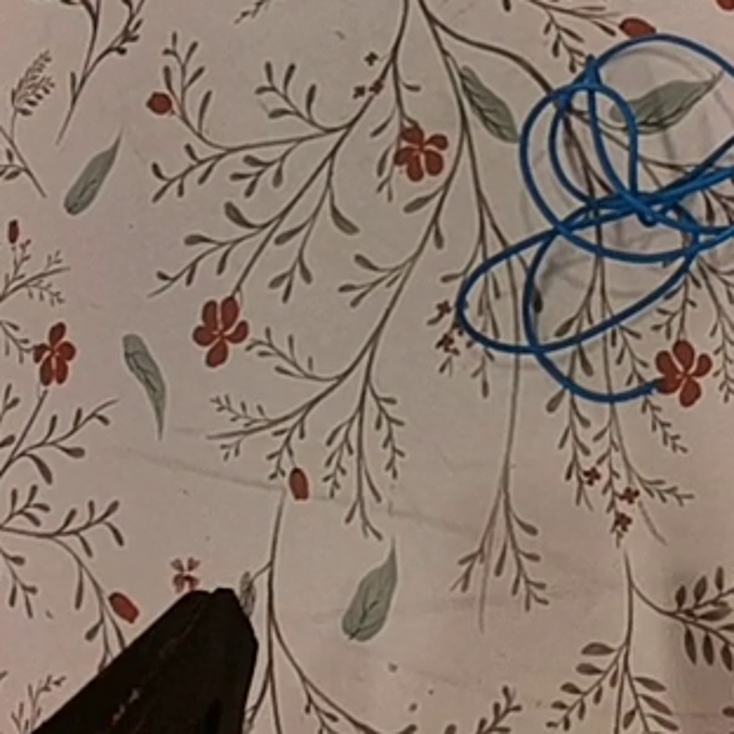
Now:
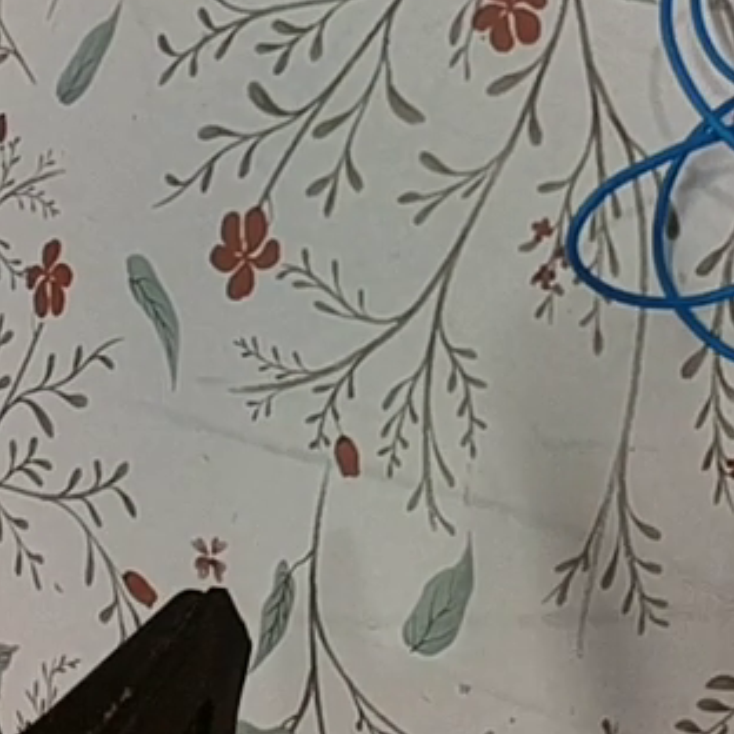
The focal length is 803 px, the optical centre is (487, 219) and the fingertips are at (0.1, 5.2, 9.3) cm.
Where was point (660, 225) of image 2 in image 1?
[528, 302]
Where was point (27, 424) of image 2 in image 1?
[28, 474]
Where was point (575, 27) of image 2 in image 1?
[467, 162]
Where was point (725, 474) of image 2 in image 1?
[583, 482]
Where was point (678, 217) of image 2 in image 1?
[541, 296]
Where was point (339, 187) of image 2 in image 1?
[294, 280]
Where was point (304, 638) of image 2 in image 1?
[263, 636]
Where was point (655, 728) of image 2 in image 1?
[545, 691]
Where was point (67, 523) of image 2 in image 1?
[60, 556]
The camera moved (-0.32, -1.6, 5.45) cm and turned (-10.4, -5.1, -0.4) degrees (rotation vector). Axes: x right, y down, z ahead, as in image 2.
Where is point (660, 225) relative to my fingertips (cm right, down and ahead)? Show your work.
Same point in image 1: (528, 302)
Lens distortion: small
With the camera's turn undone = (528, 302) rotated by (10.4, 5.1, 0.4) degrees = (600, 156)
Parallax in y = 156 - 225 = -69 px
Pixels from centre = 156 - 219 = -63 px
Depth = (focal length × move down - pixels from centre × move ahead) / parallax = (803 × (-1.6) - (-63) × 5.45) / (-69) = (-1284.8 - (-343.35)) / (-69) = -941.45 / (-69) = 13.6 cm
Right of the camera = (x - centre x) × depth / focal length = (660 - 487) × 13.6 / 803 = 2.9 cm
Down from the camera = (y - centre y) × depth / focal length = (225 - 219) × 13.6 / 803 = 0.1 cm
Offset = (right, down, depth) - fingertips = (2.9, 0.1, 13.6) - (0.1, 5.2, 9.3) = (2.8, -5.1, 4.3) cm
If I closed now, would that point be between the fingertips? no
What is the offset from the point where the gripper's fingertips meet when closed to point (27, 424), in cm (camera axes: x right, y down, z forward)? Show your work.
Same point in image 1: (28, 474)
Lens distortion: too large to triangulate
Depth by eye ≈ 18.1 cm
Right of the camera ≈ -12.0 cm
Down from the camera ≈ 5.3 cm
Offset = (right, down, depth) - fingertips = (-12.0, 5.3, 18.1) - (0.1, 5.2, 9.3) = (-12.1, 0.1, 8.8) cm
If I closed now, would that point be between the fingertips? no
